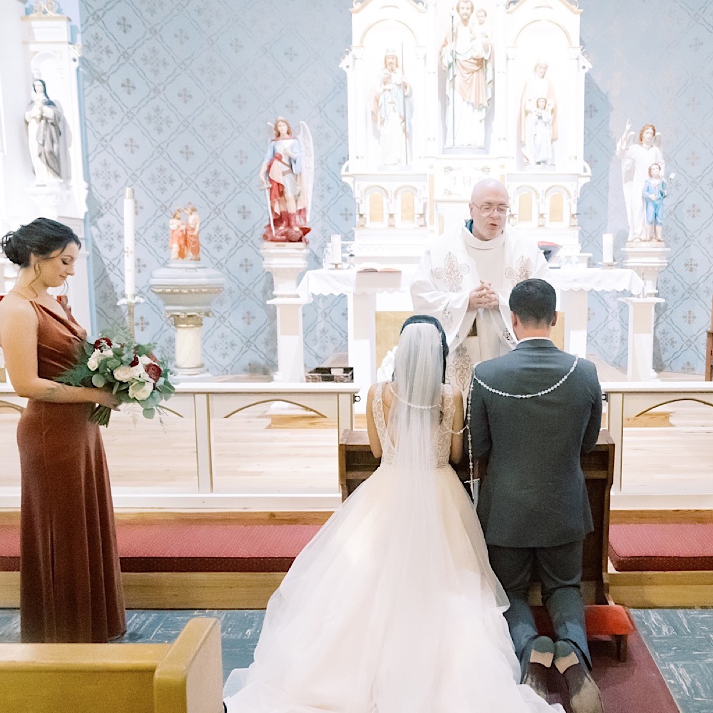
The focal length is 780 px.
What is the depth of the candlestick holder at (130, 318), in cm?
563.3
